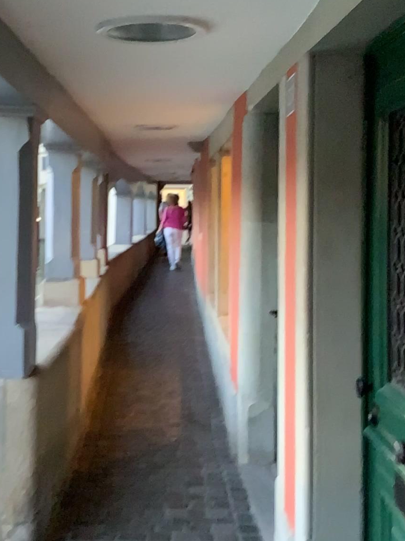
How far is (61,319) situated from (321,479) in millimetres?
2222

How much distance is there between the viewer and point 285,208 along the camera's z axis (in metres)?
4.06

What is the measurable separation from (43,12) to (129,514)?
2289 mm

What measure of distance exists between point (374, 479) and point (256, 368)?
6.21ft

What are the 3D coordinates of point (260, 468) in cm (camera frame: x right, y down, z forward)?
(31, 104, 414)

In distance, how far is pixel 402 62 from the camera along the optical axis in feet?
7.20

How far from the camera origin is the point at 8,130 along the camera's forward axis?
311cm

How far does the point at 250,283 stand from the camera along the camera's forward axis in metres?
4.33

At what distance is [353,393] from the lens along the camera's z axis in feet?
8.12

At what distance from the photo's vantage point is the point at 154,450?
4.31 meters

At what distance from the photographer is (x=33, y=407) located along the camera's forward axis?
332 cm

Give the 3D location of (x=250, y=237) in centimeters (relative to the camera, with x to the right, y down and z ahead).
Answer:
(27, -19, 433)

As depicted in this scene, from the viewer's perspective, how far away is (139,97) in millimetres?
4413

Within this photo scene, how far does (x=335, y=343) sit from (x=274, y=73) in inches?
58.6

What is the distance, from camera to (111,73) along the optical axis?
3.58 m

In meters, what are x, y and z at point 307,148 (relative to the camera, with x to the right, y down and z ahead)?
(0.33, -0.39, 2.44)
